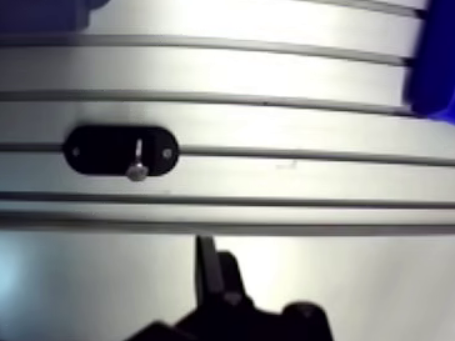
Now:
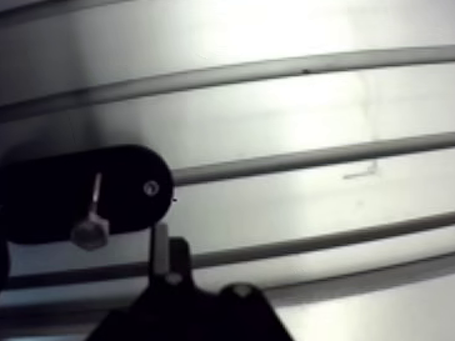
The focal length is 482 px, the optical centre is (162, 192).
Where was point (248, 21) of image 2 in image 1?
[239, 71]
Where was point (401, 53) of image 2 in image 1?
[324, 102]
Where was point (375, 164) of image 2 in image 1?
[296, 162]
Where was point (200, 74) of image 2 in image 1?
[206, 95]
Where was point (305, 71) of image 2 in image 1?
[264, 103]
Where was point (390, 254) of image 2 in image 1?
[298, 217]
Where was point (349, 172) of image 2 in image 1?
[279, 164]
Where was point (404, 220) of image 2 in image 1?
[309, 198]
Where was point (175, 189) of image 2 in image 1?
[179, 156]
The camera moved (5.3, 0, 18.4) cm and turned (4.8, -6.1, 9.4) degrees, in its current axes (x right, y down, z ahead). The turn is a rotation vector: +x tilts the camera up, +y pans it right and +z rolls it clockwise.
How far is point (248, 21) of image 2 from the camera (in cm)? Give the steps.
Match in image 1: (239, 71)
Lens distortion: too large to triangulate
Depth ≈ 22.6 cm
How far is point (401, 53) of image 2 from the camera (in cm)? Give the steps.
Match in image 1: (324, 102)
Lens distortion: too large to triangulate
Depth ≈ 23.1 cm
